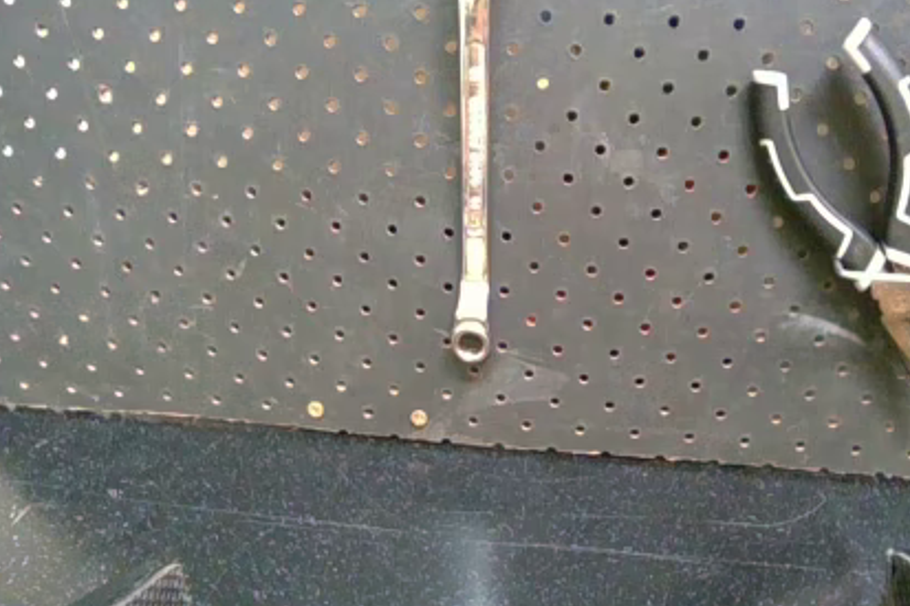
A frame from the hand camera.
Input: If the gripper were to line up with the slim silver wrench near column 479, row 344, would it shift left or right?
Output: left
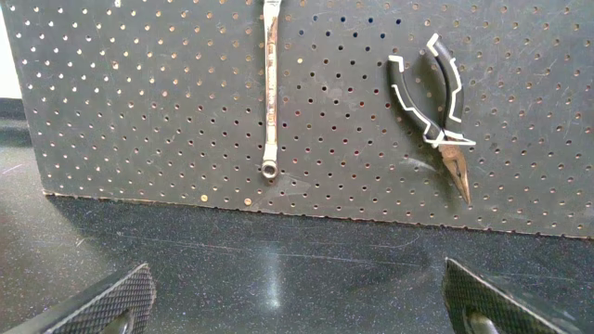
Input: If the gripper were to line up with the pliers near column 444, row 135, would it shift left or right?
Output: right
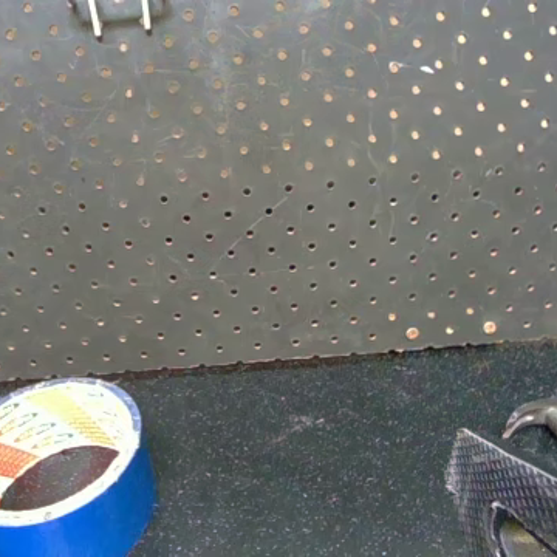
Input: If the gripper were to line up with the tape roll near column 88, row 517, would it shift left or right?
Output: left
